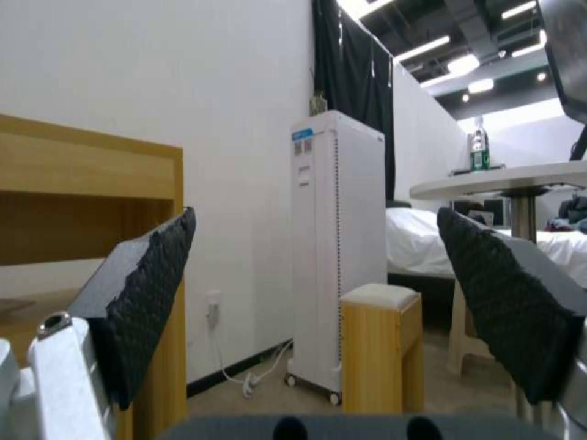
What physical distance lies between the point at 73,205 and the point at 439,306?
2.376 metres

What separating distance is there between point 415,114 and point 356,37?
1665 millimetres

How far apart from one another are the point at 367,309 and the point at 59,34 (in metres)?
1.402

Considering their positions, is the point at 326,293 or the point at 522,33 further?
the point at 522,33

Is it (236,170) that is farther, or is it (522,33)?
(522,33)

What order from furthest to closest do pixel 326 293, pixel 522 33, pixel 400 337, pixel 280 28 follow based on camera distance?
pixel 522 33 → pixel 280 28 → pixel 326 293 → pixel 400 337

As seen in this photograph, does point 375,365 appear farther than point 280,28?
No

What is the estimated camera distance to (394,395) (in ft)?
3.520

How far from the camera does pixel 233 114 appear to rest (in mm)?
1747

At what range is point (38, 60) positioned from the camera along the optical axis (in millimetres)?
1069

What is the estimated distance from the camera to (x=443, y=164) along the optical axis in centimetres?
515.5

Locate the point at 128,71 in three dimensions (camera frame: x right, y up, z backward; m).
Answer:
(-0.731, 0.490, -1.304)

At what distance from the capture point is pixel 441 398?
4.703 feet

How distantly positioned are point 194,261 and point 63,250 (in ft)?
2.266

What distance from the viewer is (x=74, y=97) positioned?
1150 millimetres

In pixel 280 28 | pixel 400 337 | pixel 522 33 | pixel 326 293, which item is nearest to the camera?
pixel 400 337

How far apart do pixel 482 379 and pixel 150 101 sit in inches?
79.30

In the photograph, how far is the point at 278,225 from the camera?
2.008 m

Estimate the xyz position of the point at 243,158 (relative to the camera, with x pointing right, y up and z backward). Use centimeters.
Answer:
(-31.0, 27.7, -179.2)

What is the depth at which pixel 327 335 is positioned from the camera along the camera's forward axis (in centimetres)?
142.1

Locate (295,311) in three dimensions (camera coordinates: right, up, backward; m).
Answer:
(0.002, -0.361, -1.557)

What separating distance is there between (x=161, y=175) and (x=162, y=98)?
0.858 metres

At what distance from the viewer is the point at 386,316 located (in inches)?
42.74
